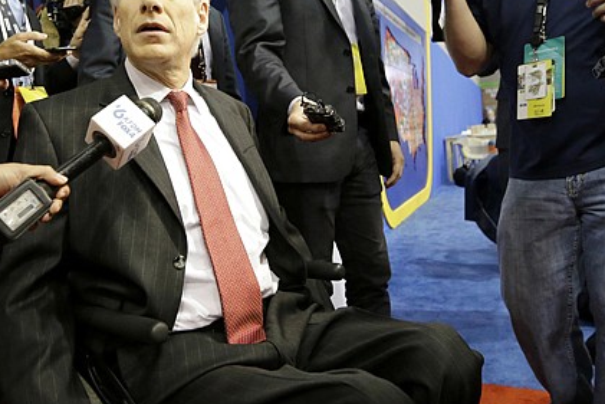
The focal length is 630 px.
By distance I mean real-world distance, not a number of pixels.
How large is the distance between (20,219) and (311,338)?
0.74 metres

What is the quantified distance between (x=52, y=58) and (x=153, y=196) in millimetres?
591

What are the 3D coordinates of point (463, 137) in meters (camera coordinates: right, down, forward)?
(2.38, -1.00, 9.87)

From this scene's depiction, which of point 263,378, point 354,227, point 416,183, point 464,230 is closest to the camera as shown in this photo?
point 263,378

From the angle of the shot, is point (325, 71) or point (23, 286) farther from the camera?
point (325, 71)

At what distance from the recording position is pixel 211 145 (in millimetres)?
1458

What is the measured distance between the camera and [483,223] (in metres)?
4.12

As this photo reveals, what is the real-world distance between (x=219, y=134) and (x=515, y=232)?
3.27 feet

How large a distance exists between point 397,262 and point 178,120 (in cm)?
385

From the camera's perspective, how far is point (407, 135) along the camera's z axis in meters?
7.26

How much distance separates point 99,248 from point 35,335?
19cm

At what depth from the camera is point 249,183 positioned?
4.86ft

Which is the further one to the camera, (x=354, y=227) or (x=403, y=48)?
(x=403, y=48)

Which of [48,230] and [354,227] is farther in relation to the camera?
[354,227]

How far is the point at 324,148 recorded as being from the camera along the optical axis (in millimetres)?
2232

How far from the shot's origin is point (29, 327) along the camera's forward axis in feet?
3.67

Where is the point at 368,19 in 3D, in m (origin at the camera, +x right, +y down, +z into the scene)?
(0.26, -0.72, 2.51)

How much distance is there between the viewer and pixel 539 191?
6.35 ft

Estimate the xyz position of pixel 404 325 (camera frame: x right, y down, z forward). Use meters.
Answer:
(0.20, 0.24, 1.35)

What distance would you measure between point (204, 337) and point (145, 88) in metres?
0.58

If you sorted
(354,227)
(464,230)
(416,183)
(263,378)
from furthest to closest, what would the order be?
(416,183), (464,230), (354,227), (263,378)

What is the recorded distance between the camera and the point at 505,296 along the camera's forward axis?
2.09m

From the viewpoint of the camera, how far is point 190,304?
4.14 feet
